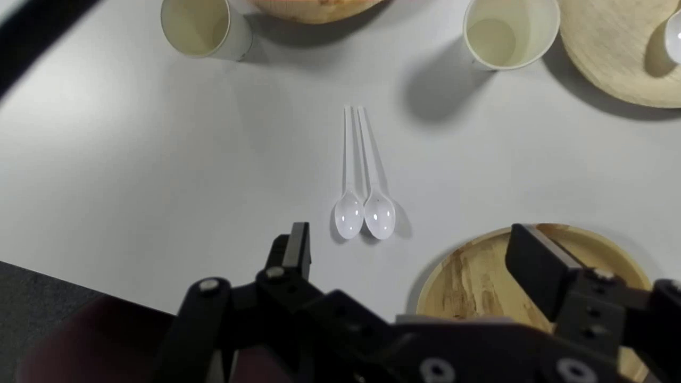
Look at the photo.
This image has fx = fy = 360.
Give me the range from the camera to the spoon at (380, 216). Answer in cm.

44.3

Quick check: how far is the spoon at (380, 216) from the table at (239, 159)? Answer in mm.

197

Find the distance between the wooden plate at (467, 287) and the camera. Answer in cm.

44.5

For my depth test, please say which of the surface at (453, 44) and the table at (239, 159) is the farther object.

table at (239, 159)

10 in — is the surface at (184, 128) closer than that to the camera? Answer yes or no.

No.

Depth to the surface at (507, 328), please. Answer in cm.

8.4

